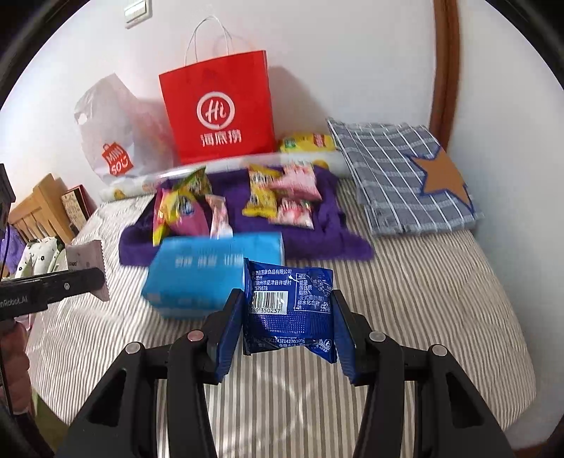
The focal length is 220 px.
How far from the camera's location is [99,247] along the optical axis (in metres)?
0.131

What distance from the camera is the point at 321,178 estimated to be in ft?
1.210

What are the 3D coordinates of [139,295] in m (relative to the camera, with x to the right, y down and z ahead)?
(-0.209, 0.079, 0.250)

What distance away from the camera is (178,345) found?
0.065 metres

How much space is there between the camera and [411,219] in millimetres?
289

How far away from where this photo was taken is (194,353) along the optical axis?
0.064 meters

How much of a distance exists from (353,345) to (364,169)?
12.59 inches

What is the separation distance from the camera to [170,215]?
0.287 m

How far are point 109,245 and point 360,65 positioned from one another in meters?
0.695

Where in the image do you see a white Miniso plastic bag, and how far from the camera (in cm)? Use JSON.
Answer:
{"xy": [112, 140], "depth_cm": 34.4}

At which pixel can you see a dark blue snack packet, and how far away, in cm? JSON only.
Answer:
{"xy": [290, 305], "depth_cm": 10.2}

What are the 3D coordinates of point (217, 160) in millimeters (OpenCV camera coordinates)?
(-144, -167, 420)

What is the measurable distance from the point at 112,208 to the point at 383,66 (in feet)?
2.552

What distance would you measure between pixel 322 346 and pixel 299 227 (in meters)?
0.225

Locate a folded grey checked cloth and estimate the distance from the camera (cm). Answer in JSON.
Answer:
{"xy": [397, 175], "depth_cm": 35.8}

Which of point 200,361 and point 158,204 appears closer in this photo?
point 200,361

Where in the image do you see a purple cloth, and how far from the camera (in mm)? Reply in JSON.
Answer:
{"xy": [331, 225], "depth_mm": 281}

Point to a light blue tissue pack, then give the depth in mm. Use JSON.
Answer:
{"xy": [197, 272], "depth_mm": 203}

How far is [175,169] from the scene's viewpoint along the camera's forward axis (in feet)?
1.362

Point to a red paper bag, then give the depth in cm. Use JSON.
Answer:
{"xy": [222, 105], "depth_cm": 36.4}

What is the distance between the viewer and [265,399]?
0.163m

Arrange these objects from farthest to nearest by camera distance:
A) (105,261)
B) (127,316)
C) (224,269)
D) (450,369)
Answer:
(105,261), (127,316), (224,269), (450,369)

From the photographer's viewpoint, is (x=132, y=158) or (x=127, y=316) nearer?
(x=127, y=316)
